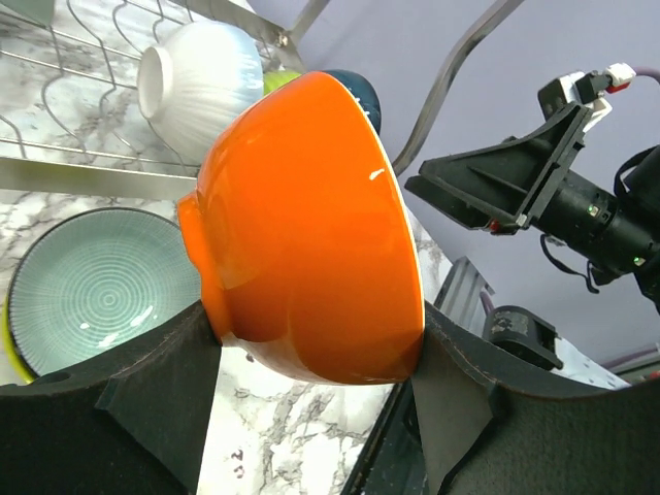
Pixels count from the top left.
- Distance (the lime bowl at column 98, row 304, the spot at pixel column 525, row 21): 63.9 cm
- nearest to cam (the lime bowl at column 98, row 304|the spot at pixel column 233, row 277): the spot at pixel column 233, row 277
- depth at the spot at pixel column 121, row 382: 7.4 cm
- distance between the spot at pixel column 121, row 382 and the spot at pixel column 162, row 127: 28.5 cm
- true distance the spot at pixel column 233, row 277 to the spot at pixel column 347, row 384: 5.0 cm
- depth at the spot at pixel column 495, row 268: 74.2 cm
